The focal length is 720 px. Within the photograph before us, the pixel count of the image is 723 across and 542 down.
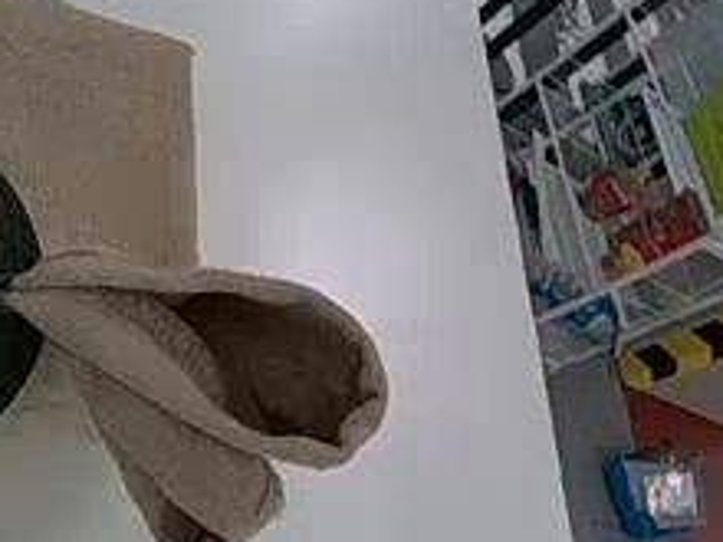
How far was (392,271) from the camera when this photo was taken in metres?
0.51

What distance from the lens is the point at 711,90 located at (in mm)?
1658

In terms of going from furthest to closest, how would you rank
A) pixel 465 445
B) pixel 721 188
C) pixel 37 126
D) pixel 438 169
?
pixel 721 188 → pixel 438 169 → pixel 465 445 → pixel 37 126

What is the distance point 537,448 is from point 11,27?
433 millimetres

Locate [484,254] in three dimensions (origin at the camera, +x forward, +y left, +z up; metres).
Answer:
(0.599, -0.099, 0.013)

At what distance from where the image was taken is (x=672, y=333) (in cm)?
233.2

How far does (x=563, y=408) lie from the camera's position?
83.69 inches

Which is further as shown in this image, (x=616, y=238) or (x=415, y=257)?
(x=616, y=238)

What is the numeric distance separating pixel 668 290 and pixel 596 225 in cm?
23.0

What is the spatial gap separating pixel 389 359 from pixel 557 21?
11.263 ft

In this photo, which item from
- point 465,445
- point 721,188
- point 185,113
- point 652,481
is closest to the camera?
point 185,113

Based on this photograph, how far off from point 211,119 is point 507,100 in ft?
5.89

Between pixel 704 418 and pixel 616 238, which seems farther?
pixel 704 418

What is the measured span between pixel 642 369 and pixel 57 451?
7.719ft

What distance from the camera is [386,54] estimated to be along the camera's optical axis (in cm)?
64.3

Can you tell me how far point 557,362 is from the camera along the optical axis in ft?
6.41

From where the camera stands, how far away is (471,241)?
1.952 feet

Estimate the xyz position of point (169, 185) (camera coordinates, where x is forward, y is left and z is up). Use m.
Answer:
(0.382, 0.105, 0.047)

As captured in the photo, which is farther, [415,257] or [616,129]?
[616,129]

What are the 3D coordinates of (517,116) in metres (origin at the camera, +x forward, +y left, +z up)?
(2.444, -0.508, 0.510)

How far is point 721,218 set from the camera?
1576 mm

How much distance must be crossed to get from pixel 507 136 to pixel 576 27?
155.4 cm

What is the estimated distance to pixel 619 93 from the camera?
2170mm
